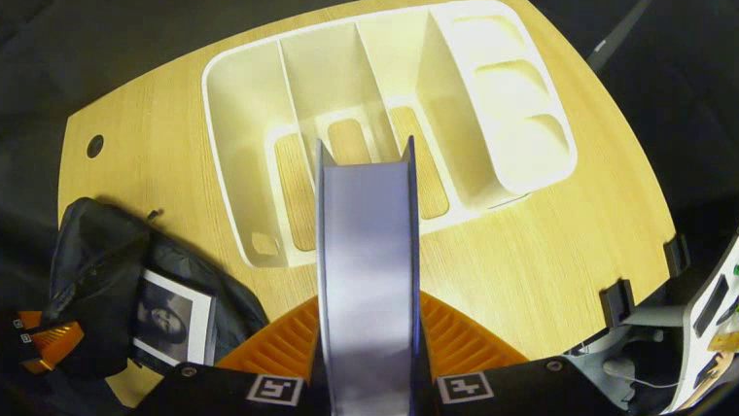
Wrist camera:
Depth of the surface at [500, 187] minus depth of the surface at [305, 337] in inches? Round it. 6
Distance between the surface at [519, 16] and the surface at [384, 373] please
Answer in inches. Round it. 27
How far off is the surface at [500, 187] from the surface at [419, 179] in inches? Round it. 6
How far would I have to move to get from the surface at [447, 182] to the surface at [476, 346] in a straight line in inches? Round it. 13
How far does the surface at [519, 16] lie from the point of view of this shot in inches? Round it. 18
